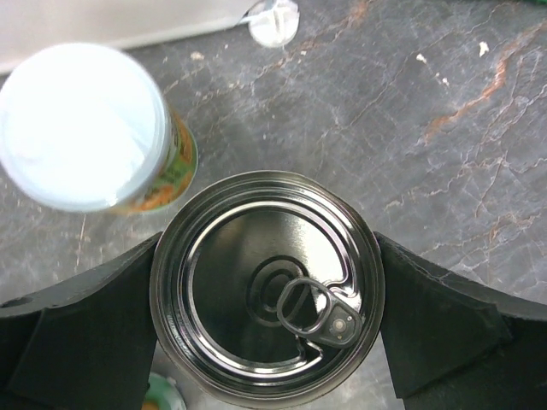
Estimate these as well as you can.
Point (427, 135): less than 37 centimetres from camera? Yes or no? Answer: Yes
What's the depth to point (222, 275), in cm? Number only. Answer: 11.6
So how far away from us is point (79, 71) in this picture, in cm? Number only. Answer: 14.3
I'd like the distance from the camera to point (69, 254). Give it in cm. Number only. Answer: 22.4
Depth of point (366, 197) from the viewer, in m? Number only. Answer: 0.234
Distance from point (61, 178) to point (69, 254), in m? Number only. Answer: 0.103
